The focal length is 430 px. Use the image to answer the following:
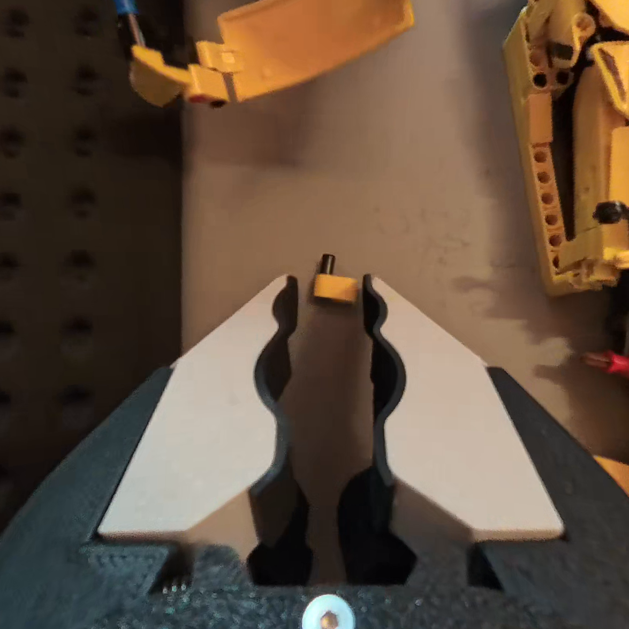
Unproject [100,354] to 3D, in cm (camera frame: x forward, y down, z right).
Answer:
(14.0, 1.3, -6.8)

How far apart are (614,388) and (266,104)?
0.169 meters

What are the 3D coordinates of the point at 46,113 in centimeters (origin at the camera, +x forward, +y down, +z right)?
(15.2, -6.7, -8.9)

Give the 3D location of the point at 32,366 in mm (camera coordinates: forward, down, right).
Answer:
(139, 17, -88)

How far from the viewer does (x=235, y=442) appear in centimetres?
7.7

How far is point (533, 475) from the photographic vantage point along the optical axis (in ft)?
0.225

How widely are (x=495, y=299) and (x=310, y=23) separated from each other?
0.108 meters

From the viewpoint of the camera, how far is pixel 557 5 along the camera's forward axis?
13.4 cm

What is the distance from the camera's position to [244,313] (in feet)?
0.375

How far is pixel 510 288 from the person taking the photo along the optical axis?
158 mm

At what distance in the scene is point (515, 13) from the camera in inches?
6.83

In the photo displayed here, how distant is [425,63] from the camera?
0.565 feet

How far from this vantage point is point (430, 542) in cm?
6.7

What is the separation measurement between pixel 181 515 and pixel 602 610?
5.8cm

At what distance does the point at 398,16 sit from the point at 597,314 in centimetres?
12.1

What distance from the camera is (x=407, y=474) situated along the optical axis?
0.229 ft
